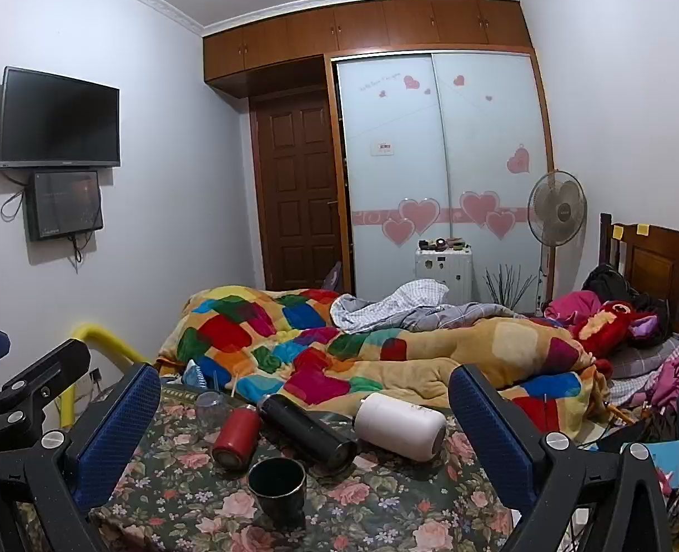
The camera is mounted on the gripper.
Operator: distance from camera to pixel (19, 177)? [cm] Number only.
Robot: 89.8
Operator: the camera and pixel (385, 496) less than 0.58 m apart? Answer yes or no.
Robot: Yes.
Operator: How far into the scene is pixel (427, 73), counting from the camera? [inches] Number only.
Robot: 81.0
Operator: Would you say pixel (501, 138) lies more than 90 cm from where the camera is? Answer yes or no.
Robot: Yes.
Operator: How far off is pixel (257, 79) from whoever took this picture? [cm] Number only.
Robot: 246.9
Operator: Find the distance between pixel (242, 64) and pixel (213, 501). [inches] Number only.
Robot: 108.6
